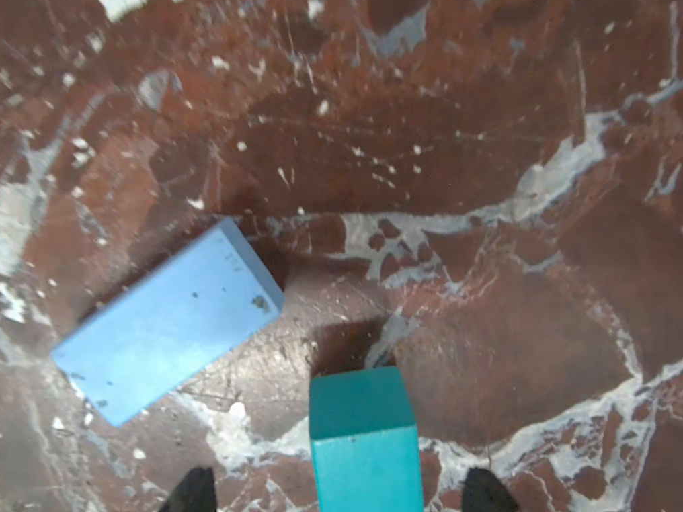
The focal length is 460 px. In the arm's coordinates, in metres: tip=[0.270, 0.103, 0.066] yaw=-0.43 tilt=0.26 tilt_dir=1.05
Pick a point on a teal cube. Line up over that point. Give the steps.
Teal cube: pixel (364, 449)
Where the gripper would land: (324, 355)
Gap right in the image ≈ 0.010 m
Gap up in the image ≈ -0.012 m
Image right, in the arm's axes = (cos(yaw), sin(yaw)) = (cos(-0.43), sin(-0.43)) = (0.909, -0.417)
Image up, in the arm's axes = (-sin(yaw), cos(yaw)) = (0.417, 0.909)
Move = gap right × image right + gap up × image up = 0.010 × (0.909, -0.417) + (-0.012) × (0.417, 0.909) = (0.004, -0.015) m
Target = tip + move = (0.270, 0.103) + (0.004, -0.015) = (0.274, 0.088) m
Length of the move = √(0.004² + (-0.015)²) = 0.016 m
Lined up already (within 0.02 m)? 0.016 < 0.02, so yes
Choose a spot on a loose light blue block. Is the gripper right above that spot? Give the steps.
Loose light blue block: pixel (169, 320)
Where the gripper would land: (324, 355)
Gap right in the image ≈ -0.044 m
Gap up in the image ≈ 0.019 m
Image right, in the arm's axes = (cos(yaw), sin(yaw)) = (cos(-0.43), sin(-0.43)) = (0.909, -0.417)
Image up, in the arm's axes = (-sin(yaw), cos(yaw)) = (0.417, 0.909)
Move = gap right × image right + gap up × image up = -0.044 × (0.909, -0.417) + 0.019 × (0.417, 0.909) = (-0.032, 0.036) m
Target = tip + move = (0.270, 0.103) + (-0.032, 0.036) = (0.238, 0.139) m
Length of the move = √((-0.032)² + 0.036²) = 0.048 m
Lined up (within 0.02 m)? 0.048 ≥ 0.02, so no
